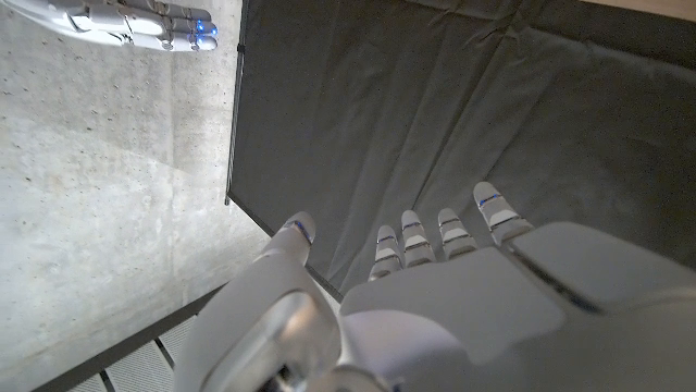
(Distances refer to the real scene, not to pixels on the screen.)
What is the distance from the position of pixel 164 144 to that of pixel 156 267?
0.592 meters

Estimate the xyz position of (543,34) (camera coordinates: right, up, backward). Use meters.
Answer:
(0.339, 0.278, -0.420)

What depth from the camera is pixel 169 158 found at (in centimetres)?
98.6

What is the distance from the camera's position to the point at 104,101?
75.4cm

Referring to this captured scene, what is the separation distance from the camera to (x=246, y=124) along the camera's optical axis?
0.962m

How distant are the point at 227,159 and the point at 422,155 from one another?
0.998 metres

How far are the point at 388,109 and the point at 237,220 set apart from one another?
118.1 cm

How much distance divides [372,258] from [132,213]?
992mm

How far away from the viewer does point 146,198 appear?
991 millimetres

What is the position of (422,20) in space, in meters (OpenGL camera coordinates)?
(0.160, 0.374, -0.524)

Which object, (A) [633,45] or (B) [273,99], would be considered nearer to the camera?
(A) [633,45]

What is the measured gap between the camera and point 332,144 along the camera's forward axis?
0.723m

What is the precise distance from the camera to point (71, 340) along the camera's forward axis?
1009mm

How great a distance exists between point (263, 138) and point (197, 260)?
2.887ft

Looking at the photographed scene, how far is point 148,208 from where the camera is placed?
1.017 metres

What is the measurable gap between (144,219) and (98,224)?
0.469 ft

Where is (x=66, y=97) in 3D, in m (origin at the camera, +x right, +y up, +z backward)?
(-0.803, 0.288, -0.686)

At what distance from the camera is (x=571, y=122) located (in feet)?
1.378

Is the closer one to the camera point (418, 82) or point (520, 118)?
point (520, 118)

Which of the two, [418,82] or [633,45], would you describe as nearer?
[633,45]

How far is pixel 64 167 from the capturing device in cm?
74.9

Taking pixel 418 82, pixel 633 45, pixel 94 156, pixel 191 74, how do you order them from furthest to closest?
pixel 191 74 > pixel 94 156 > pixel 418 82 > pixel 633 45

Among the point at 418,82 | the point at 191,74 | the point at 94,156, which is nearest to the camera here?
the point at 418,82
